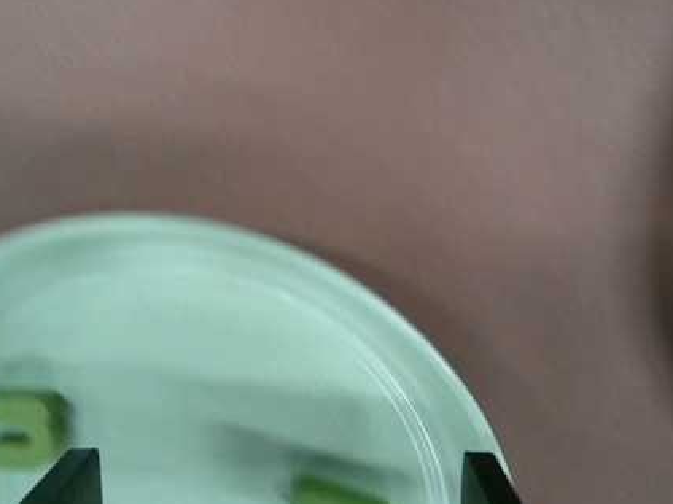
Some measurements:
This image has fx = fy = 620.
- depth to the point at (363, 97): 0.167 m
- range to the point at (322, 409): 0.178 m
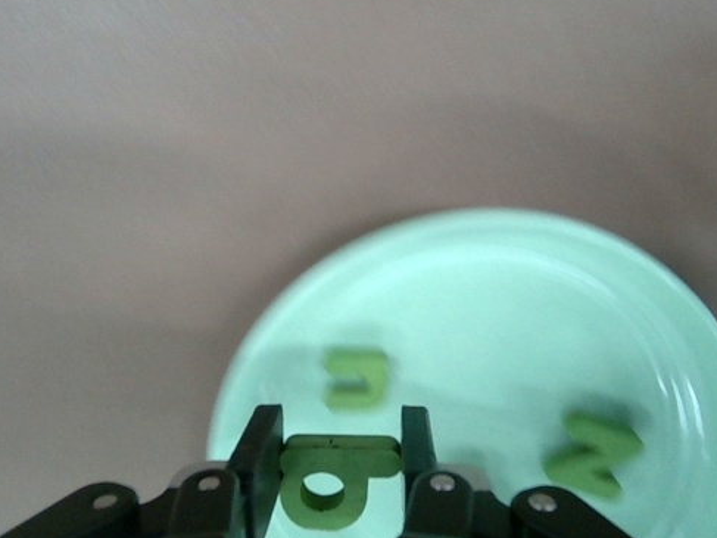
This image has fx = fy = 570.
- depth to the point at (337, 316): 0.214 m
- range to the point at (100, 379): 0.232 m
